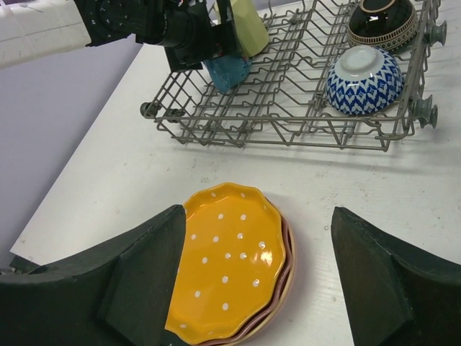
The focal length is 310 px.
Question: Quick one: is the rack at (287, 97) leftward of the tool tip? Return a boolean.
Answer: false

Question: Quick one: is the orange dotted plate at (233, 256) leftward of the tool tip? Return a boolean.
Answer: true

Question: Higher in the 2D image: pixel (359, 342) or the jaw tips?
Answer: the jaw tips

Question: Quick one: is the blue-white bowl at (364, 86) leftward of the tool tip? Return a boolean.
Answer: false

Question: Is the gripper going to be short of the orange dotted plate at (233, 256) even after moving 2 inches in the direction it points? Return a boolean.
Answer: true

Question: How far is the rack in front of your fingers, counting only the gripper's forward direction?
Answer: 15.0 inches

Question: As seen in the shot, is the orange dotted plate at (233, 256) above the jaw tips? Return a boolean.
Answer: false

